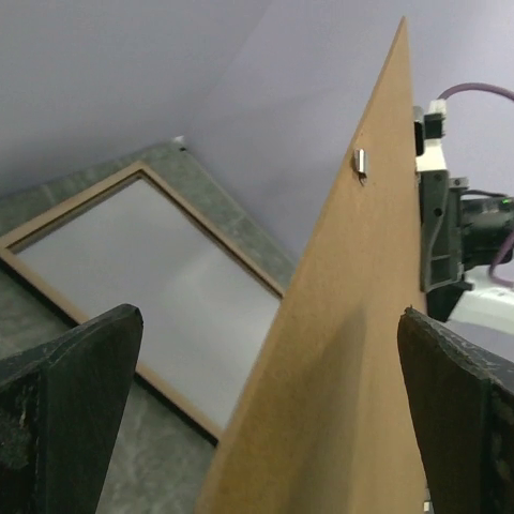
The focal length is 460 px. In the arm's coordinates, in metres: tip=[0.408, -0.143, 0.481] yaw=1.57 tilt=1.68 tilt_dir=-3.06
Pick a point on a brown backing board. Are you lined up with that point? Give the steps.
Brown backing board: pixel (316, 454)
Spot straight below the gripper: (266, 314)
Offset right in the picture ≈ 0.008 m
Offset up in the picture ≈ -0.049 m
Picture right, in the arm's axes = (cos(yaw), sin(yaw)) = (cos(1.57), sin(1.57)) = (0.001, 1.000)
Picture up, in the arm's axes = (-sin(yaw), cos(yaw)) = (-1.000, 0.001)
Move = offset right · picture right + offset up · picture up = 0.008 · (0.001, 1.000) + (-0.049) · (-1.000, 0.001) = (0.049, 0.008) m
Goal = tip + move = (0.408, -0.143) + (0.049, 0.008) = (0.457, -0.135) m
Distance to move = √(0.049² + 0.008²) = 0.050 m
Lined up (within 0.02 m)? 0.050 ≥ 0.02, so no
